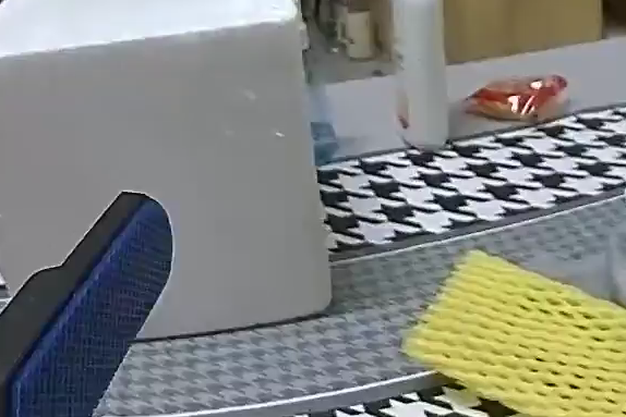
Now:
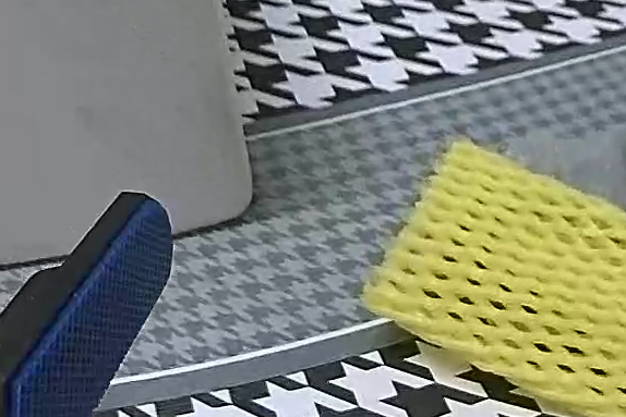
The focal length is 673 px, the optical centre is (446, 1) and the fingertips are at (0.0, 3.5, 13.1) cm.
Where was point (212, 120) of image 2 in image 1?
[306, 241]
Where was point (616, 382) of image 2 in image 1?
[579, 405]
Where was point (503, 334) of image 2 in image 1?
[499, 371]
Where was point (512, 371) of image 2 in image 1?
[505, 396]
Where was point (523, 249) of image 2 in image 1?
[515, 318]
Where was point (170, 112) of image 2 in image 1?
[278, 236]
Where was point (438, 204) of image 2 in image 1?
[457, 289]
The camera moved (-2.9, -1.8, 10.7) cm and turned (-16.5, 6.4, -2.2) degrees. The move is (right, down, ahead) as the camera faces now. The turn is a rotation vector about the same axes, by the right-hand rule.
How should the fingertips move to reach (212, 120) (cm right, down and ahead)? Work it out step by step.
Same point in image 1: (306, 241)
Lens distortion: too large to triangulate
Estimated depth ≈ 20.2 cm
Right of the camera ≈ -7.4 cm
Down from the camera ≈ 3.8 cm
From the fingertips = (right, down, depth) − fingertips = (-7.4, 3.8, 20.2) − (0.0, 3.5, 13.1) = (-7.4, 0.3, 7.1) cm
Between the fingers? no
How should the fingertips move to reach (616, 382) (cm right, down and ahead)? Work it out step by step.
Same point in image 1: (579, 405)
Lens distortion: too large to triangulate
Estimated depth ≈ 16.5 cm
Right of the camera ≈ 4.8 cm
Down from the camera ≈ 10.9 cm
From the fingertips = (right, down, depth) − fingertips = (4.8, 10.9, 16.5) − (0.0, 3.5, 13.1) = (4.8, 7.4, 3.4) cm
Between the fingers? no
